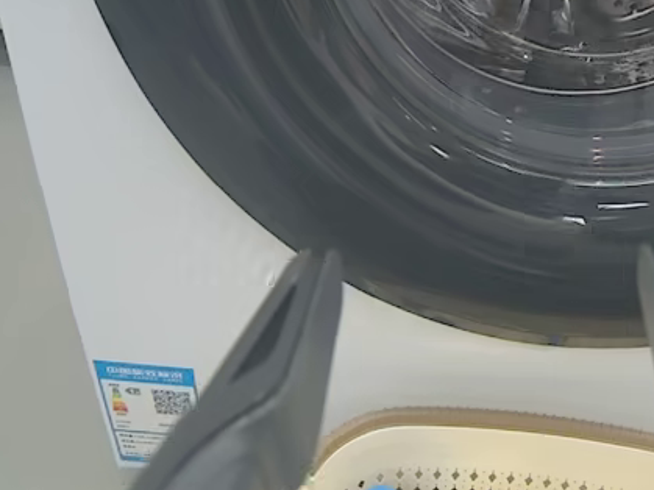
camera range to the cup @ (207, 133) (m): cup not found
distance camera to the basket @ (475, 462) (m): 0.487
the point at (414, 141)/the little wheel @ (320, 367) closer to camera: not in this picture
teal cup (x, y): can't see any teal cup
